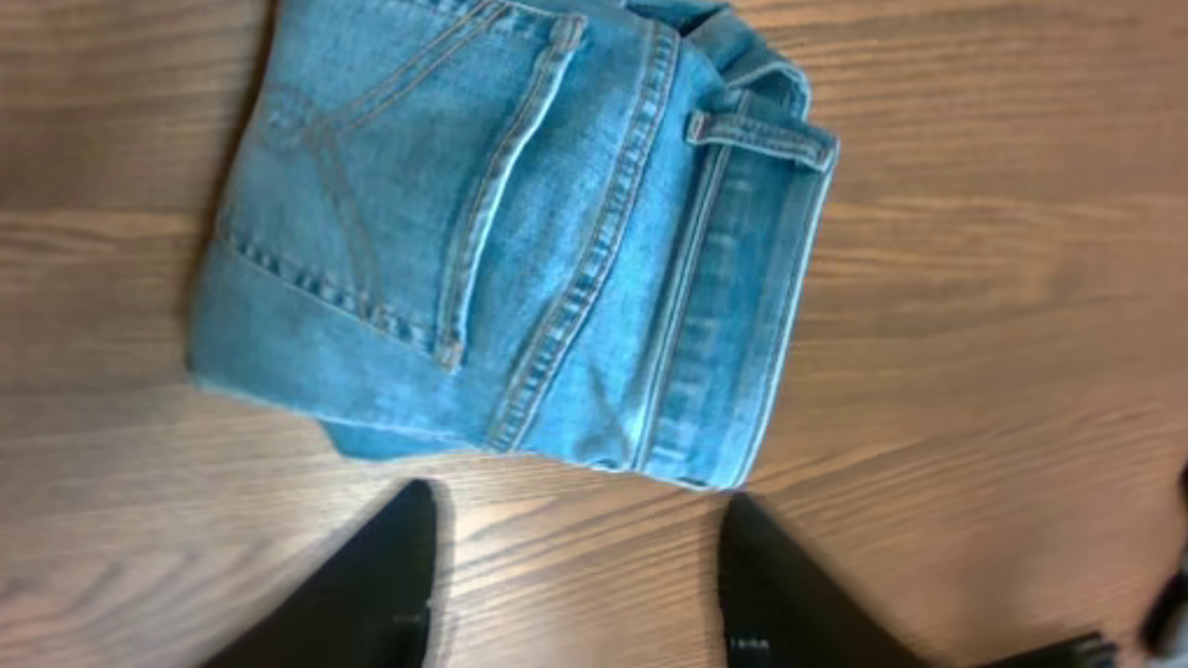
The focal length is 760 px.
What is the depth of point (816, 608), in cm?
6.3
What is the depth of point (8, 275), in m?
0.303
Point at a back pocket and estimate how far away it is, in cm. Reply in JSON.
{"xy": [418, 64], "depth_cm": 27.0}
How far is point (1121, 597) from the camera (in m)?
0.638
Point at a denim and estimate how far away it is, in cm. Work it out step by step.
Location: (511, 250)
Opposite edges: (249, 128), (803, 274)
Size in pixels = √((803 - 249)² + (274 - 128)²) = 573 px
True size ≈ 20.9 cm
Distance from the camera = focal length × true size / size in pixels = 760 × 20.9 / 573 = 27.7 cm
